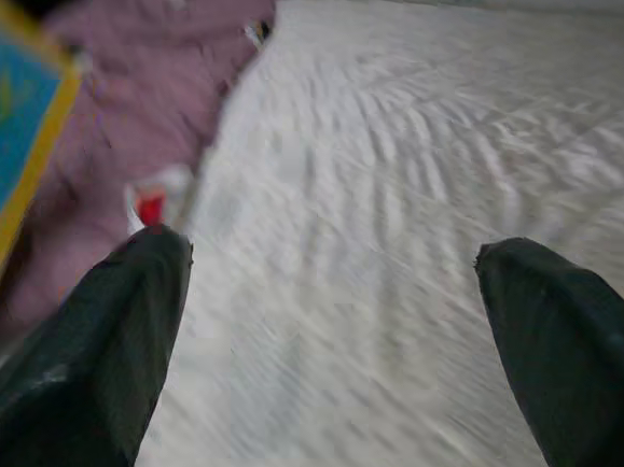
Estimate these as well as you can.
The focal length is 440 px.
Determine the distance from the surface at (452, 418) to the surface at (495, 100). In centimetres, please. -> approximately 55.1 centimeters
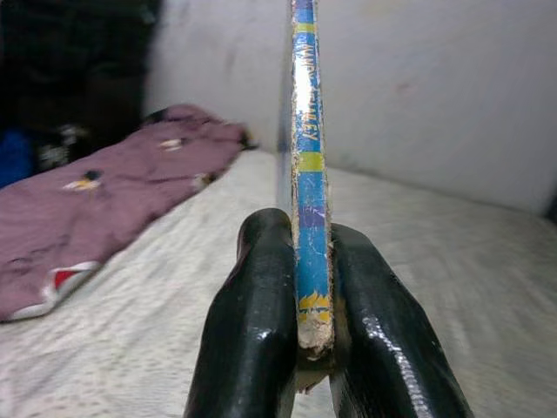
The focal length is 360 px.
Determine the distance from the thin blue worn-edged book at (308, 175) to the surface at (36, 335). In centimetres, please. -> approximately 63.5 centimeters
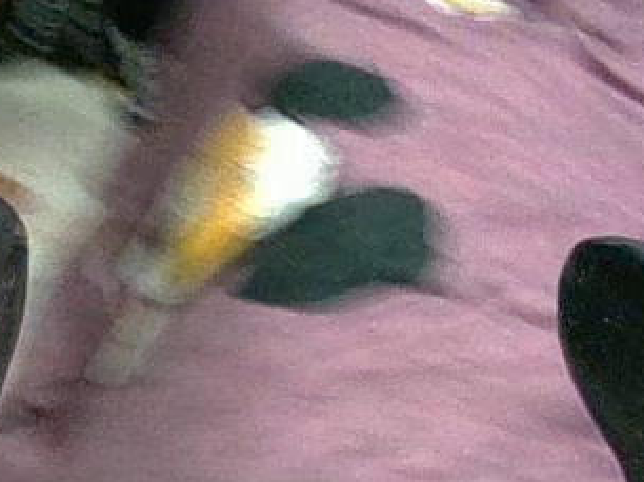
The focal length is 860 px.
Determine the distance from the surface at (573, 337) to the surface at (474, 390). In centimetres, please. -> approximately 20.7 centimeters
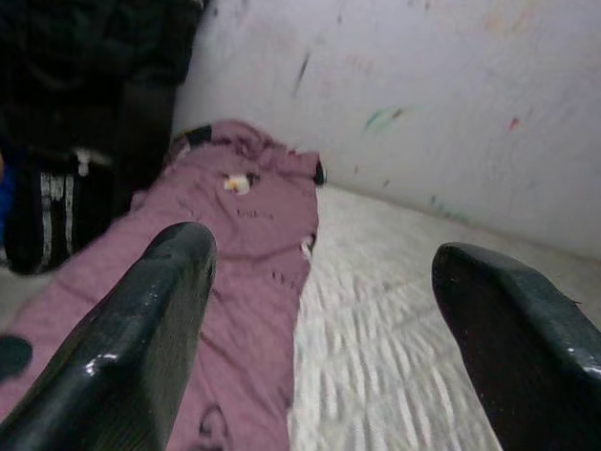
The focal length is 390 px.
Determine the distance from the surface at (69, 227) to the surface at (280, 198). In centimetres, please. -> approximately 62.5 centimeters
